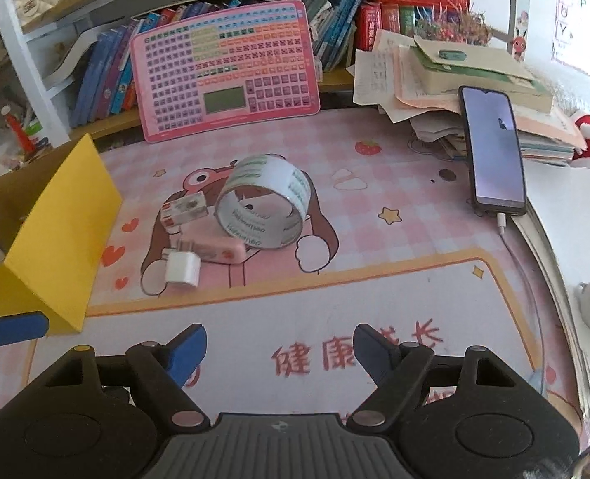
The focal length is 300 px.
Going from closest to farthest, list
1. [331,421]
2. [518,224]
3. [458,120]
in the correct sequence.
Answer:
[331,421], [518,224], [458,120]

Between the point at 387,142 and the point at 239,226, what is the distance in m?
0.257

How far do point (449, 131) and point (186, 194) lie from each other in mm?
356

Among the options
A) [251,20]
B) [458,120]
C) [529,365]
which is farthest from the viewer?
[251,20]

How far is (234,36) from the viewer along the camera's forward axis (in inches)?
17.09

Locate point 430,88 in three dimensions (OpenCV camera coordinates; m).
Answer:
(0.178, -0.198, 0.339)

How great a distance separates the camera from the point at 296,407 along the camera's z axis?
0.201 meters

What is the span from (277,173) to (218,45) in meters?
0.347

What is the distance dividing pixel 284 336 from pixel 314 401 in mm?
60

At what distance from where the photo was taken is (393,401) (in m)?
0.060

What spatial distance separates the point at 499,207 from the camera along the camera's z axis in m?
0.290

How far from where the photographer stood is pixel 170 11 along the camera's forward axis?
422mm

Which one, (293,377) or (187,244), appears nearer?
(293,377)

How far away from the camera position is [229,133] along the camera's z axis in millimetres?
484

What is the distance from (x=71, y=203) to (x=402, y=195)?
37.3 centimetres

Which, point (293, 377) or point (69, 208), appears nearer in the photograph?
point (293, 377)

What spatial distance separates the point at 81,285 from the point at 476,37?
76.0 centimetres

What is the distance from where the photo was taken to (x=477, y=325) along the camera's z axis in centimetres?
22.8

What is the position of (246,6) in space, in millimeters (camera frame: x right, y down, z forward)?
(-75, -400, 411)

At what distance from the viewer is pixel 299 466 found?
4.1cm

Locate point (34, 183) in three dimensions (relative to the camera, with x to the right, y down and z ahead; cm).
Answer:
(-37.5, -8.9, 32.5)

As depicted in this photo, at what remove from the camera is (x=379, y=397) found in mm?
62

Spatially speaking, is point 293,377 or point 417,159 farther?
point 417,159
